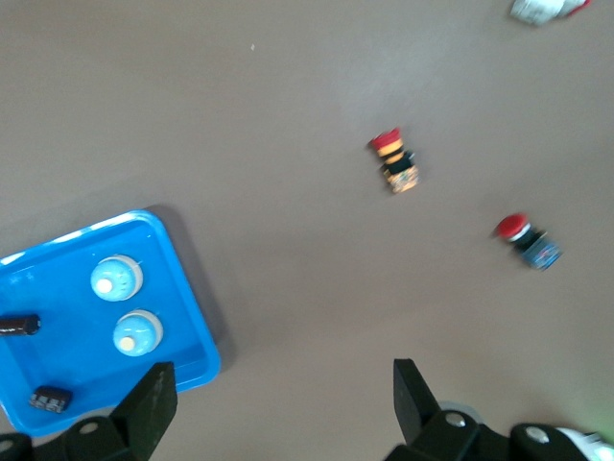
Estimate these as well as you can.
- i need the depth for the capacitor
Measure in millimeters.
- 531 millimetres
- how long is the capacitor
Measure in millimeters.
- 51 millimetres
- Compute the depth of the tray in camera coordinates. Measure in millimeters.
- 502 millimetres
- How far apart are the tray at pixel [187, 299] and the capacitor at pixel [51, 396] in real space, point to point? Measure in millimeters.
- 255 millimetres
